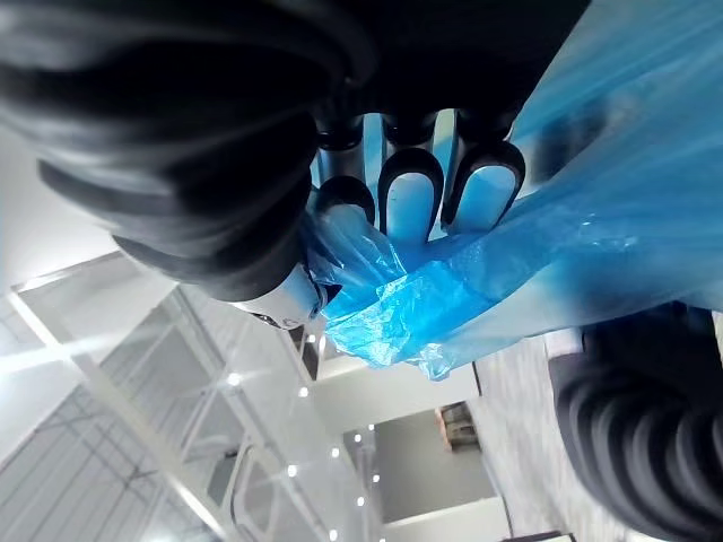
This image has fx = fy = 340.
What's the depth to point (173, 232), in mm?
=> 55 millimetres
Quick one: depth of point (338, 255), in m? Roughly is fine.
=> 0.10 metres
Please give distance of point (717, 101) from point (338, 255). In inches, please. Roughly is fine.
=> 6 inches
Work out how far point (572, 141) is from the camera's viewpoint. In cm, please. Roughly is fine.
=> 15 centimetres
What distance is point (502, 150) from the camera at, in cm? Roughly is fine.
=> 9 centimetres
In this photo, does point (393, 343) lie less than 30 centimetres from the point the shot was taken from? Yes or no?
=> yes
